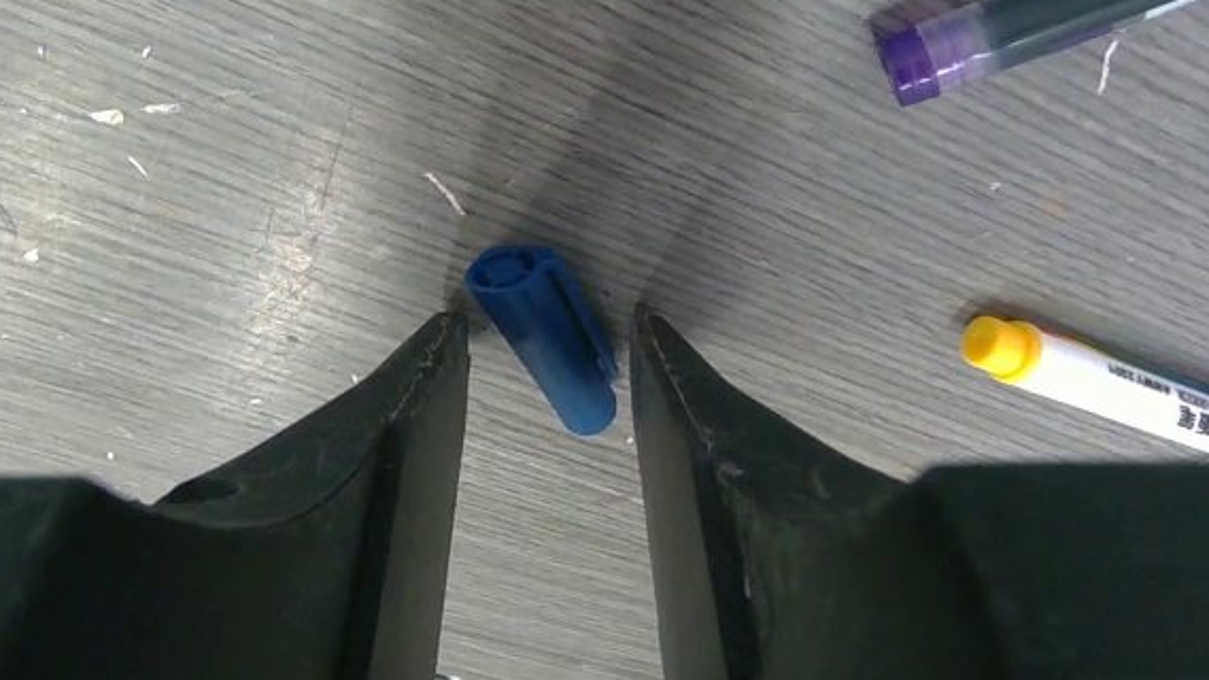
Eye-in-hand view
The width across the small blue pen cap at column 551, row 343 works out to 1.6 centimetres.
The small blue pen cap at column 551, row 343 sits 14.0 centimetres from the camera.
